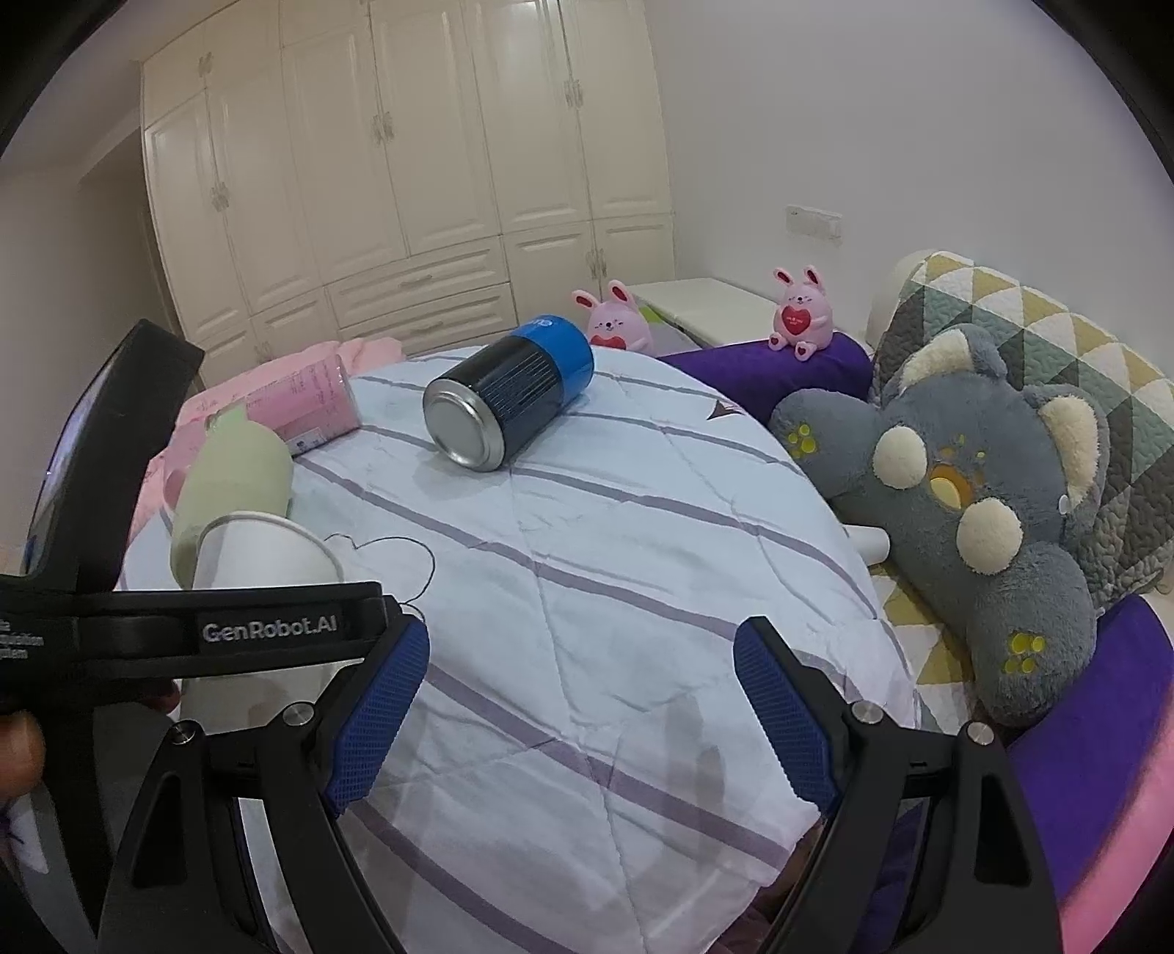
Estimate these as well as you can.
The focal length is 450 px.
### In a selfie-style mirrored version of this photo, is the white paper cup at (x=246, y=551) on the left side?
No

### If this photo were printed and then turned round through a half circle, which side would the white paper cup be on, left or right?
Right

